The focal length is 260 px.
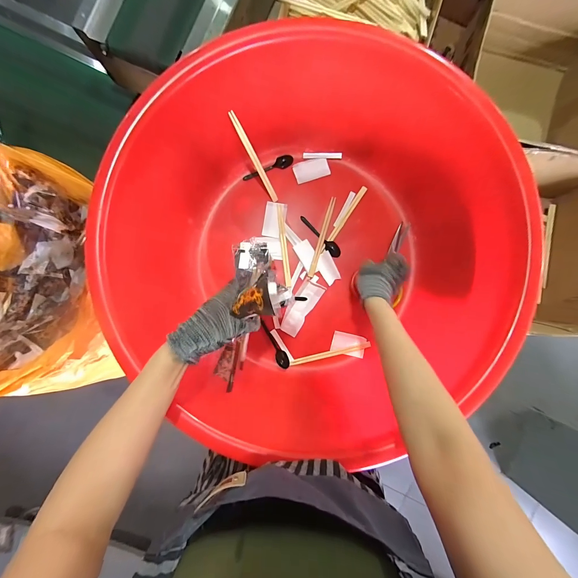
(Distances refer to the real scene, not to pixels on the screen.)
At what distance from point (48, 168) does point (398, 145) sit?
729 millimetres

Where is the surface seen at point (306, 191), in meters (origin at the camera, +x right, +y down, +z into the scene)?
(0.042, -0.227, 0.613)

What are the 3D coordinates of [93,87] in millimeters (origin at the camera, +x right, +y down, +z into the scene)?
(-540, -556, 725)

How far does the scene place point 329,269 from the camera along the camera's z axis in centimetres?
60.5

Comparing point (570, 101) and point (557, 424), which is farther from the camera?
point (557, 424)

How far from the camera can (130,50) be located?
1.869 feet

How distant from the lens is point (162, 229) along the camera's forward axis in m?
0.517

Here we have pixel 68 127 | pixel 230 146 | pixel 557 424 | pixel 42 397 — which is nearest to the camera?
pixel 230 146

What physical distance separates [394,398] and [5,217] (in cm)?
64.8

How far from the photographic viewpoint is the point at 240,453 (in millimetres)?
398

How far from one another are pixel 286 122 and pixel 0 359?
77.0 centimetres

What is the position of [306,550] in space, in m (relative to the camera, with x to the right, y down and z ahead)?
(0.014, 0.210, 0.211)

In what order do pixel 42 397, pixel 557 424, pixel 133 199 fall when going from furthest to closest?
pixel 42 397 > pixel 557 424 > pixel 133 199

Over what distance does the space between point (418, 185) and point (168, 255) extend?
0.548 meters

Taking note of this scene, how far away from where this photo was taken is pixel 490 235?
17.81 inches

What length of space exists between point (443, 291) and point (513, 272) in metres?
0.132

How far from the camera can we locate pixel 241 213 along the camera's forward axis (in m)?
0.622

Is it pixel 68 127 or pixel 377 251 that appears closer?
pixel 377 251

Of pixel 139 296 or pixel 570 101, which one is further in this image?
pixel 570 101

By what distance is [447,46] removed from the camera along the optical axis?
2.068 ft

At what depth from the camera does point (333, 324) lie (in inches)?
23.85

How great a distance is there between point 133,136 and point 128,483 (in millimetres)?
463

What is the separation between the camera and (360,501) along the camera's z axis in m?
0.245
